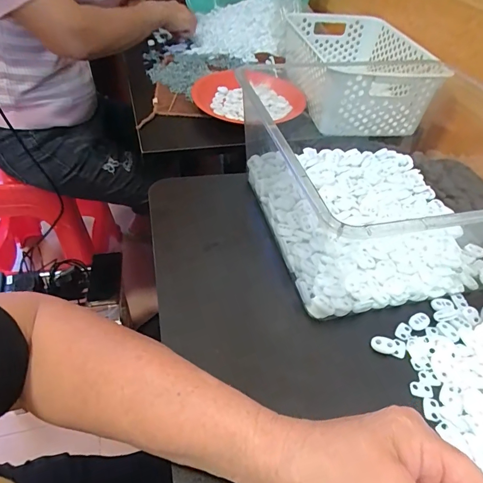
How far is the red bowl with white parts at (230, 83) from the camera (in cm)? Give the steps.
Endpoints: (191, 96), (305, 96)
Real span ≈ 20.4 cm
Span in pixels = 305 − 191 = 114 px
Focal length ≈ 370 px
Depth = focal length × real span / span in pixels = 370 × 20.4 / 114 = 66.2 cm
